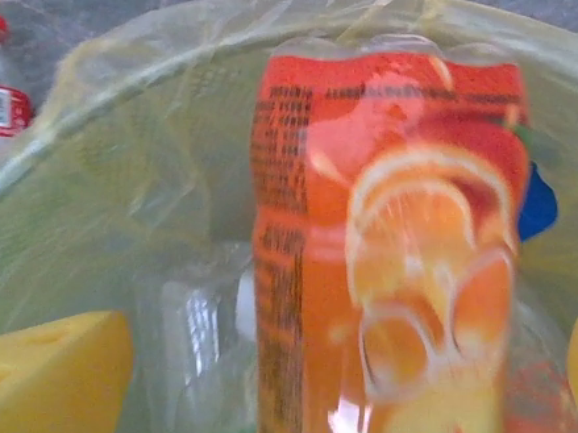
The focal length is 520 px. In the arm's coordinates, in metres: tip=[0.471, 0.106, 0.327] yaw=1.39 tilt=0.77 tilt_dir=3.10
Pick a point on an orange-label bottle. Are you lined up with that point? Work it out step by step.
Orange-label bottle: at (383, 267)
Going straight down, the gripper lands at: (351, 336)
Gap right in the image ≈ 0.007 m
Gap up in the image ≈ 0.011 m
Image right, in the arm's axes = (cos(yaw), sin(yaw)) = (cos(1.39), sin(1.39)) = (0.180, 0.984)
Image up, in the arm's axes = (-sin(yaw), cos(yaw)) = (-0.984, 0.180)
Move = gap right · image right + gap up · image up = 0.007 · (0.180, 0.984) + 0.011 · (-0.984, 0.180) = (-0.010, 0.009) m
Goal = tip + move = (0.471, 0.106) + (-0.010, 0.009) = (0.461, 0.115) m
Distance to move = √((-0.010)² + 0.009²) = 0.013 m
Lined up (within 0.02 m)? 0.013 < 0.02, so yes
